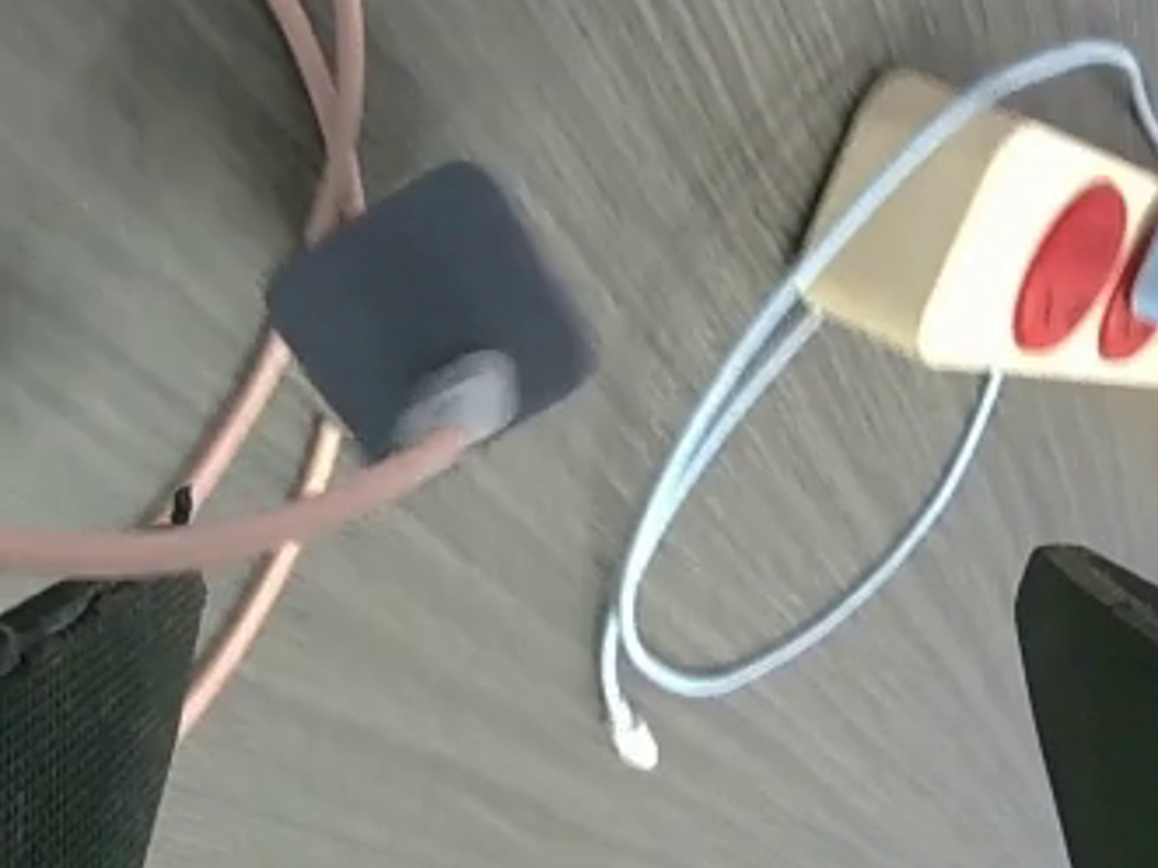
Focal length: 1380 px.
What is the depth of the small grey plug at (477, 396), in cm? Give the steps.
Physical size ≈ 1.1 cm
Endpoints: (412, 400), (517, 395)
Size in pixels = √((517 − 412)² + (400 − 395)²) = 105 px
Depth = focal length × physical size / size in pixels = 1380 × 1.1 / 105 = 14.5 cm
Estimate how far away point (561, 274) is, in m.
0.214
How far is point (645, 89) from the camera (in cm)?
20.6
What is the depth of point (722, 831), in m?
0.373
